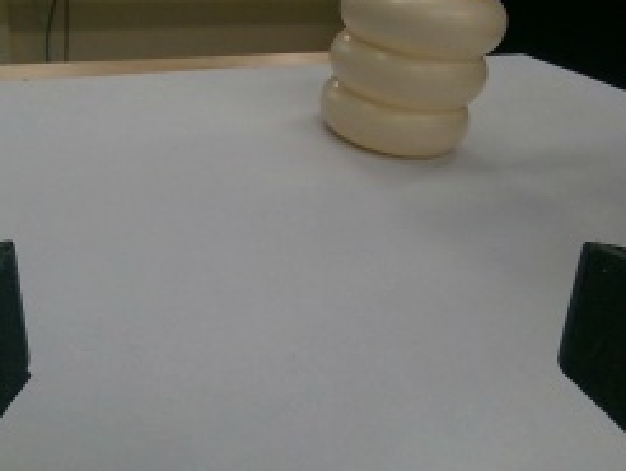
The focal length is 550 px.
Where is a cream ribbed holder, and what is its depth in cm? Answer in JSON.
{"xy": [426, 24], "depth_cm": 32.0}
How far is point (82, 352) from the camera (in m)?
0.20
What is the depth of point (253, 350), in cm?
20.6
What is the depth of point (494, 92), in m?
0.52
